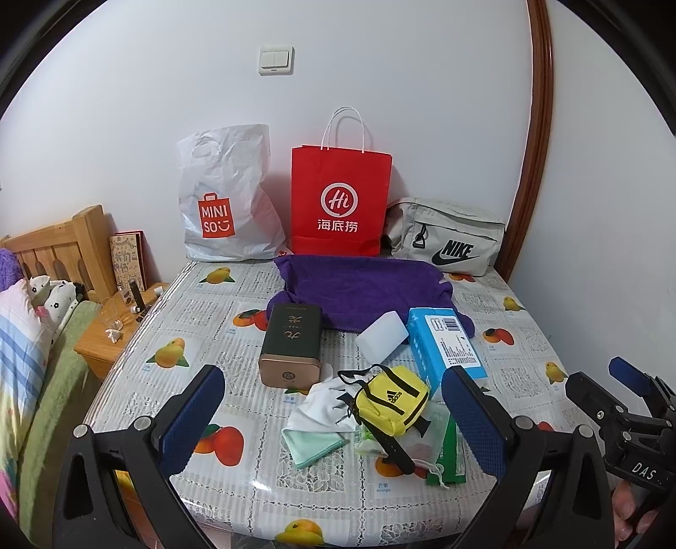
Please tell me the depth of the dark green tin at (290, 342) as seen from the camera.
343 millimetres
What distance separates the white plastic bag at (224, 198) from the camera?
485 millimetres
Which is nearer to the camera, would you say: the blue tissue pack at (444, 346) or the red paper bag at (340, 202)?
The blue tissue pack
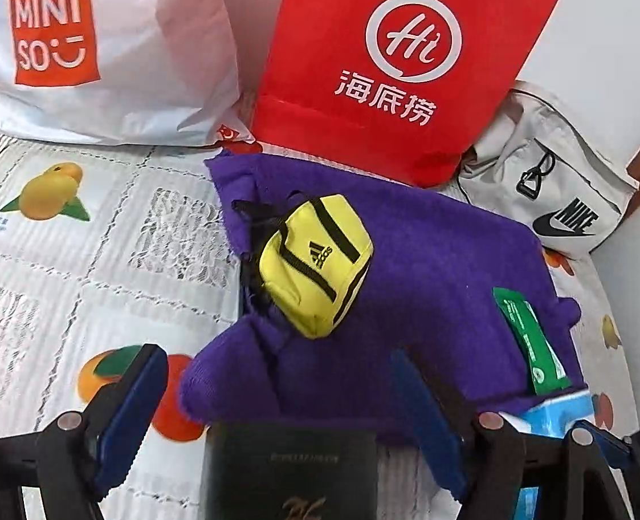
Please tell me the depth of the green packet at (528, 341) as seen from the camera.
296 millimetres
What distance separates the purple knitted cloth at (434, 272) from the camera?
313 millimetres
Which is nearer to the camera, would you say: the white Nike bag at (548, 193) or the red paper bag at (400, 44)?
The red paper bag
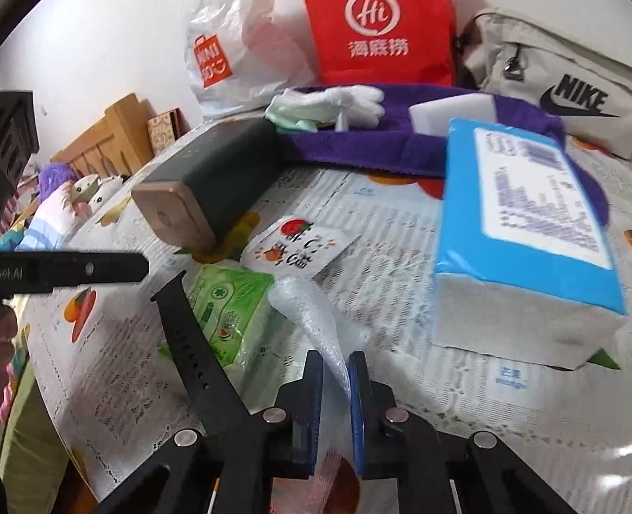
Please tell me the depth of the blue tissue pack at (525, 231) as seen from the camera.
91 millimetres
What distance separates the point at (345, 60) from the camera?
402 millimetres
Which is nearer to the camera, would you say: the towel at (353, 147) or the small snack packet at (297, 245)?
The small snack packet
